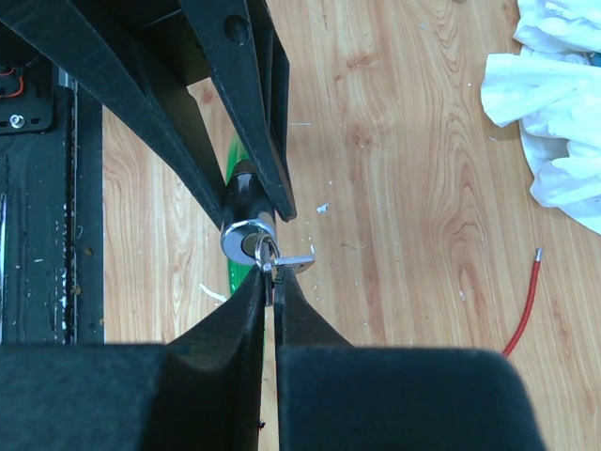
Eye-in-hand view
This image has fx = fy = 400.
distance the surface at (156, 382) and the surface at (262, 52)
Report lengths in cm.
roughly 15.5 cm
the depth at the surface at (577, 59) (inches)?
About 15.6 in from the camera.
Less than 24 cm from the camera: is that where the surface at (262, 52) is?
Yes.
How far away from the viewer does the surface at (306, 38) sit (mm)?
The surface at (306, 38) sits about 442 mm away.
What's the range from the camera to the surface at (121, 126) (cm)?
Close to 42.5 cm.
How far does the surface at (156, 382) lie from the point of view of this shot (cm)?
It's about 3.3 cm away.
